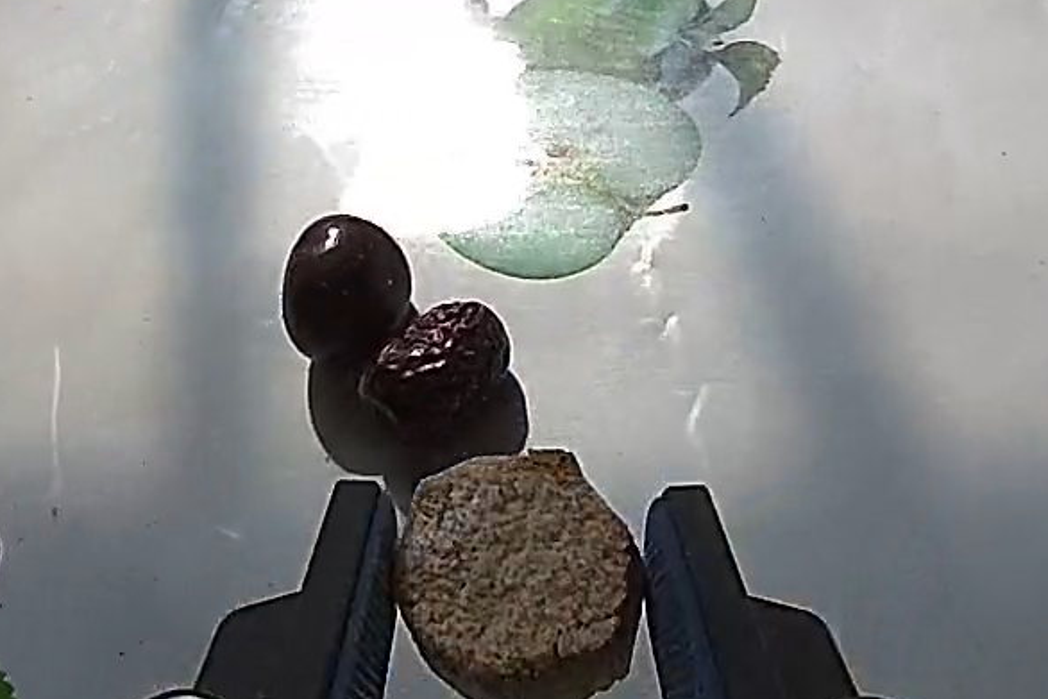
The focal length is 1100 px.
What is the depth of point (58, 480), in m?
0.196
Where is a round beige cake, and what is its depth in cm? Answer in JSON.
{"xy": [521, 578], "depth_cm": 11.1}
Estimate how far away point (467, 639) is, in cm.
10.8
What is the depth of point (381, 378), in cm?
18.1
